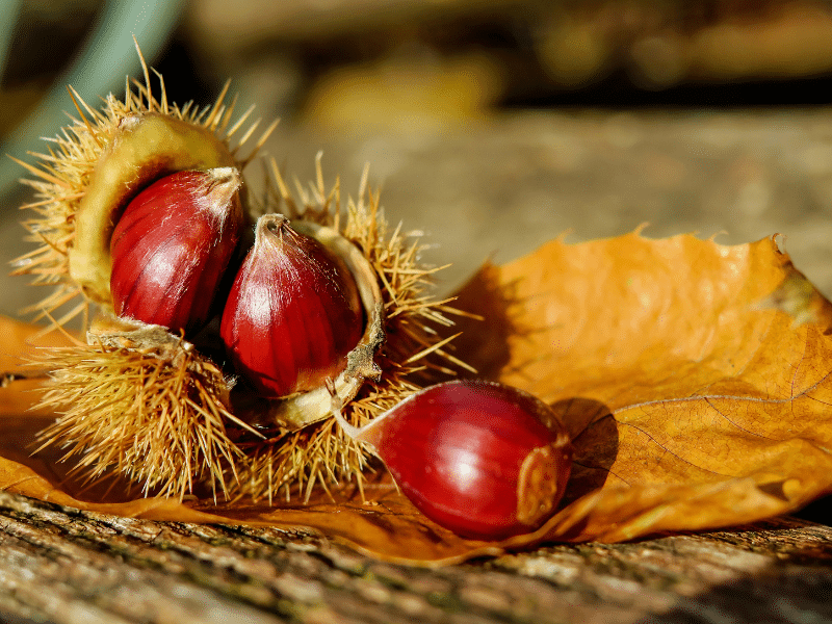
Question: Which one's further back, the point at <630, 475> or the point at <528, 344>?
Answer: the point at <528, 344>

Question: how far away is the red chestnut seen at <474, 456> from the camera in this shot
Roughly is fine.
Answer: around 13 cm

Question: Give the depth of the point at <319, 286> relative to the camera. Roughly is fine.
Answer: around 15 cm

Question: Looking at this photo, what's the depth of the point at <504, 343>? Roughly is fine.
Answer: around 19 cm

Question: Checking: how far is the point at <319, 286> from the red chestnut seen at <474, 456>? Roughly is fine.
Answer: around 4 cm

Question: distance the point at <528, 344> and the point at <630, 475>
Roughly is fine.
Answer: around 5 cm

